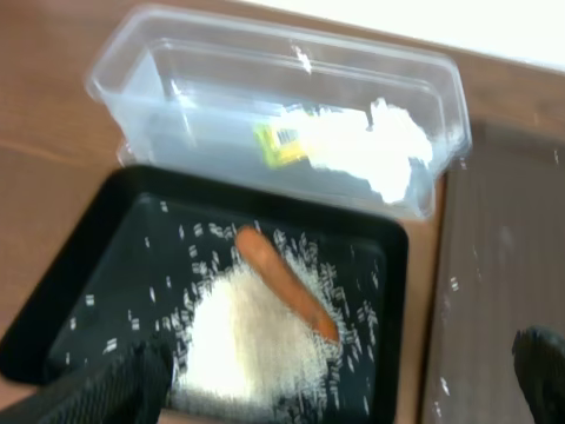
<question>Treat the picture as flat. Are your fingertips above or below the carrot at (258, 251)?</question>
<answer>below</answer>
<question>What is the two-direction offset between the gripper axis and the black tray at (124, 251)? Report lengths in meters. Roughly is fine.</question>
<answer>left: 0.19 m and down: 0.10 m</answer>
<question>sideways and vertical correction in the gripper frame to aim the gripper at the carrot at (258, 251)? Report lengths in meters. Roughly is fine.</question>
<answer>left: 0.07 m and down: 0.10 m</answer>
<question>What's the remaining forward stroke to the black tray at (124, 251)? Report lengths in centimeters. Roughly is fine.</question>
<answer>21 cm</answer>
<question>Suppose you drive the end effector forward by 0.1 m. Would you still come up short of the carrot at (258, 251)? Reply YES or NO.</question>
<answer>YES</answer>
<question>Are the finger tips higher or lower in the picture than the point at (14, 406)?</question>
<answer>higher</answer>
